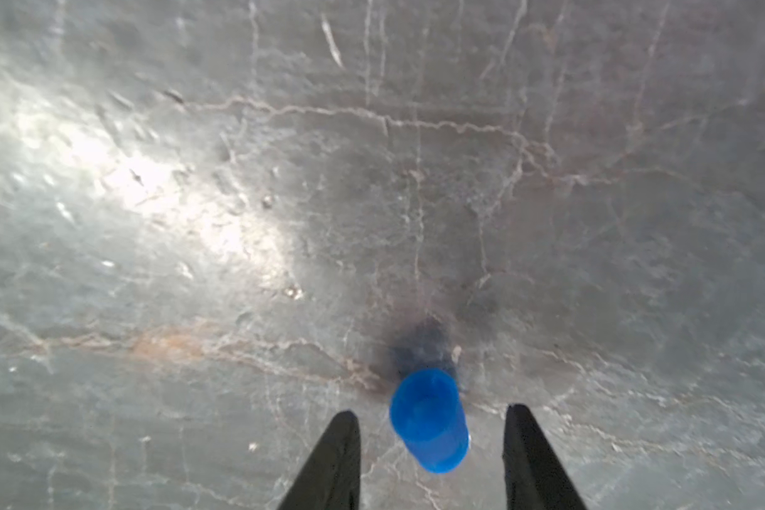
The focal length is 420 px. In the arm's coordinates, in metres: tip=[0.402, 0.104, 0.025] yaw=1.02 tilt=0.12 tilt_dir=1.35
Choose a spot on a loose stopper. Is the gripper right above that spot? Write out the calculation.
Loose stopper: pixel (429, 430)
Where the gripper would land: (428, 444)
Offset right in the picture: about 0.001 m
Offset up in the picture: about 0.003 m
Picture right, in the arm's axes = (cos(yaw), sin(yaw)) = (cos(1.02), sin(1.02)) = (0.523, 0.852)
Picture up, in the arm's axes = (-sin(yaw), cos(yaw)) = (-0.852, 0.523)
Move = offset right * picture right + offset up * picture up = 0.001 * (0.523, 0.852) + 0.003 * (-0.852, 0.523) = (-0.002, 0.002) m
New position = tip + move = (0.402, 0.104) + (-0.002, 0.002) = (0.400, 0.106) m
Distance to move = sqrt((-0.002)^2 + 0.002^2) = 0.003 m
Lined up (within 0.02 m)? 0.003 < 0.02, so yes
